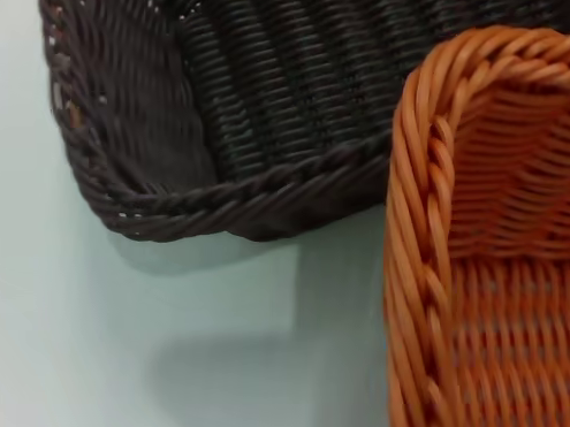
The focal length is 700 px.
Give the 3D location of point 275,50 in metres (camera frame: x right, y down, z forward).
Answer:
(-0.005, -0.090, 0.393)

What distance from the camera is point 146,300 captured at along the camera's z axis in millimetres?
365

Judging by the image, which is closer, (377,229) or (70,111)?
(70,111)

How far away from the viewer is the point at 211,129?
0.38 m

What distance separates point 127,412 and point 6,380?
7.2cm

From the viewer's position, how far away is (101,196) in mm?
273

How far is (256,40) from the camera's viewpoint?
398 mm

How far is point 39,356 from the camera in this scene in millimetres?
365

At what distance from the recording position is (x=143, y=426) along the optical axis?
0.34m

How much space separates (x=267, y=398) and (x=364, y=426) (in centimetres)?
4.7

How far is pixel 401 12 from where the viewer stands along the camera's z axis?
0.38m

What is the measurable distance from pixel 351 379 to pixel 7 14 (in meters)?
0.32

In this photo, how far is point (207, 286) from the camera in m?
0.36

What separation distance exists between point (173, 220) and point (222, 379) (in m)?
0.11

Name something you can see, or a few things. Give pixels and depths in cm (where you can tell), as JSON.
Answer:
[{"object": "orange basket", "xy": [514, 309]}, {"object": "brown basket", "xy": [221, 90], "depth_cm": 39.2}]

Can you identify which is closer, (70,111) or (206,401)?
(70,111)

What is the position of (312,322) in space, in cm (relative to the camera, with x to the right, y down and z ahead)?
(1.4, 5.4, 34.2)
